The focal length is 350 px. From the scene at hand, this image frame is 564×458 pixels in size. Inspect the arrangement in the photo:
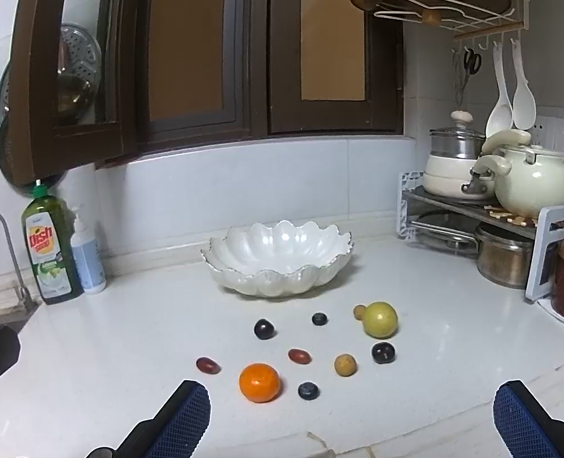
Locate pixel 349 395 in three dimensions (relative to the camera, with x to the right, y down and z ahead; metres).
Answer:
(0.069, 0.180, 0.342)

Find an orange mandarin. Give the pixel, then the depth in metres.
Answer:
(259,382), 0.342 metres

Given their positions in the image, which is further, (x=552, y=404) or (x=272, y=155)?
(x=272, y=155)

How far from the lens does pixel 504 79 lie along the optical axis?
54.8 centimetres

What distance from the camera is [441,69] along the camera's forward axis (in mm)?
766

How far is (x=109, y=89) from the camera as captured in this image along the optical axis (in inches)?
25.04

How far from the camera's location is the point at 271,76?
78.7 centimetres

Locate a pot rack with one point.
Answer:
(488, 224)

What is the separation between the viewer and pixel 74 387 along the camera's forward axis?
1.254ft

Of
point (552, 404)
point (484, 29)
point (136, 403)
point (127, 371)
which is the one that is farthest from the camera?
point (484, 29)

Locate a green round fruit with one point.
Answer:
(379,318)

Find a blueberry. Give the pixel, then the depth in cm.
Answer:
(309, 391), 34.3 cm

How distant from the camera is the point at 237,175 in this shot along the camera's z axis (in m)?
0.77

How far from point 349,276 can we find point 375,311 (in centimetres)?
20.9

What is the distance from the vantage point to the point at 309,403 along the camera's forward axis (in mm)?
337

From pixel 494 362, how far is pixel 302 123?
677mm

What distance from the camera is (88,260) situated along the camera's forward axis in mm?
659

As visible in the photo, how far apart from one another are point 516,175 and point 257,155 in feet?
1.75

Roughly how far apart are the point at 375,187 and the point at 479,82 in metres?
0.36

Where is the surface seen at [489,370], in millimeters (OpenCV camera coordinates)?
(246, 168, 340)

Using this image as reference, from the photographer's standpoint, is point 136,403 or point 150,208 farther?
point 150,208
